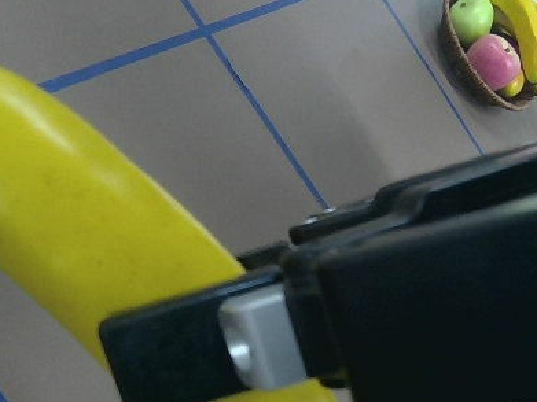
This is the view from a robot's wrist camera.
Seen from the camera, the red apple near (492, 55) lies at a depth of 38.5 in.
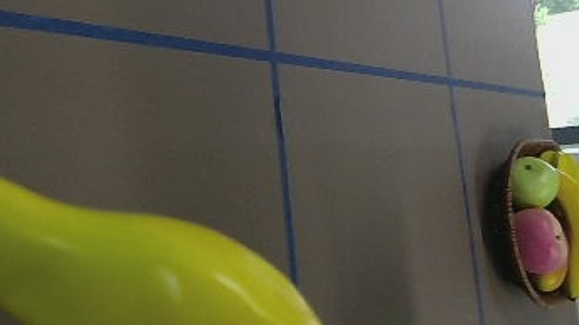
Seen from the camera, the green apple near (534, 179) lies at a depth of 41.5 in.
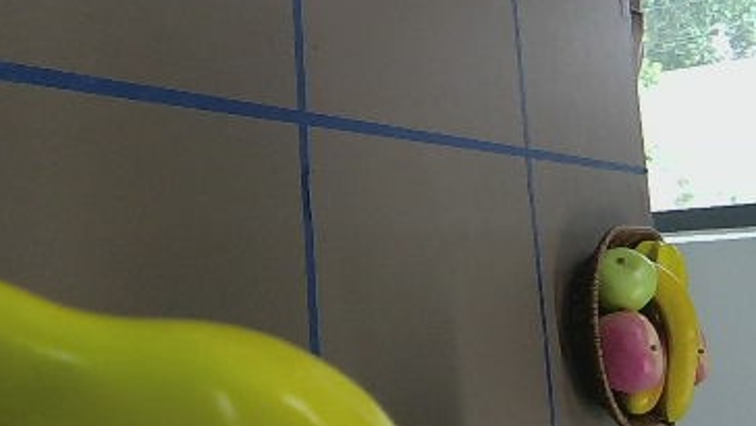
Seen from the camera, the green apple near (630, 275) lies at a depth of 41.3 in.
